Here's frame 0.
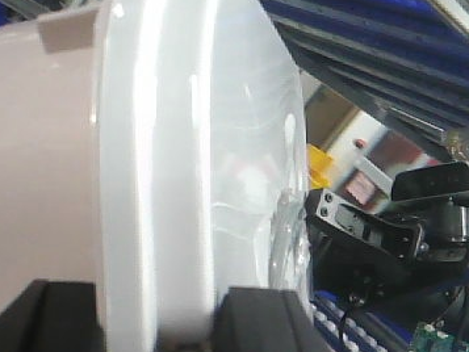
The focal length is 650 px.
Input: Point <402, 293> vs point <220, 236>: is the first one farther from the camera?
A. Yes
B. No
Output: A
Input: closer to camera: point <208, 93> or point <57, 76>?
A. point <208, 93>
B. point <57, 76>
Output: A
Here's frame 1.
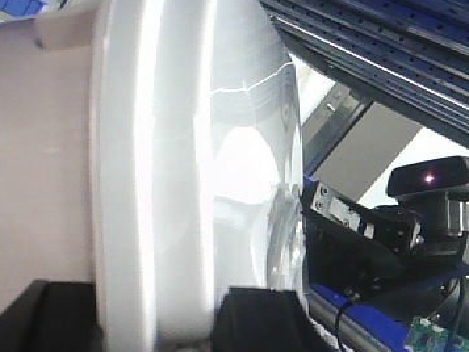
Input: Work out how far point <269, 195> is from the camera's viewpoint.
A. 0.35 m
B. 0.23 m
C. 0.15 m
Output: C
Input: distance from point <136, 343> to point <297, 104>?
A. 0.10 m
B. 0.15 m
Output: A
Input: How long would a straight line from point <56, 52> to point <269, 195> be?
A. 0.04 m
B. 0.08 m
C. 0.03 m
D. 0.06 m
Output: D
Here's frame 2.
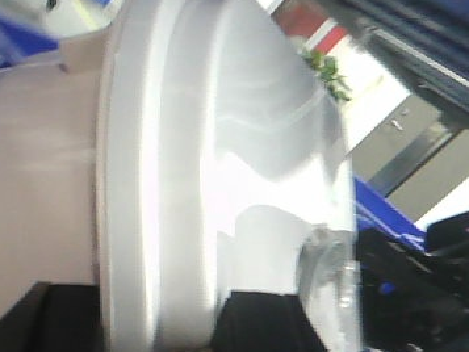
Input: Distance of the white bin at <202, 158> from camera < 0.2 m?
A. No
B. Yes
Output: B
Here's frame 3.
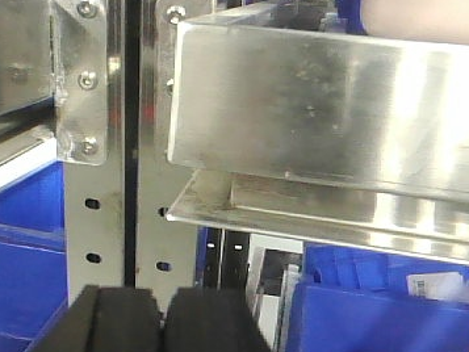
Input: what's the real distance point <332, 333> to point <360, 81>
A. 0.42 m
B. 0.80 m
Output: B
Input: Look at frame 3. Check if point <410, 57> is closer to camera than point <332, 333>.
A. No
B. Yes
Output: B
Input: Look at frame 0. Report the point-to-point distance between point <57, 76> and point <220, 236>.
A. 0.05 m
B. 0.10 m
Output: A
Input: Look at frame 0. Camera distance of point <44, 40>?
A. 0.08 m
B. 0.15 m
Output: B
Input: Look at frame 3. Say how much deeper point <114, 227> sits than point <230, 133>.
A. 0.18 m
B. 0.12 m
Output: A
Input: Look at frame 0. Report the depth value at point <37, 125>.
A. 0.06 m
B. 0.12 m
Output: B
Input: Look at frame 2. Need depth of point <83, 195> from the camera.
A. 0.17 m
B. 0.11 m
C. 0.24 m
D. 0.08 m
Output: B
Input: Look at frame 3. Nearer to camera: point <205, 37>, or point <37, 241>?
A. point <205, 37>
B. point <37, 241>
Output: A
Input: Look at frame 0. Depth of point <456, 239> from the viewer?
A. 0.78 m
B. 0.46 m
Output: B
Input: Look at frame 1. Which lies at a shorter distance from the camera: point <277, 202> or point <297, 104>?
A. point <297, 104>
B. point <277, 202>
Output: B
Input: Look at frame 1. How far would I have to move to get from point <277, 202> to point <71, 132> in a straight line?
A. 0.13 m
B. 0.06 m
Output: B
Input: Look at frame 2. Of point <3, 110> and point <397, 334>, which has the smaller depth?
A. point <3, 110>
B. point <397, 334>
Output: A
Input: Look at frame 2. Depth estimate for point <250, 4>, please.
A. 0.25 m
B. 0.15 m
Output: B
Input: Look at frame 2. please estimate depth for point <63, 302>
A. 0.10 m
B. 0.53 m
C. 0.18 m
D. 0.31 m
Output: A
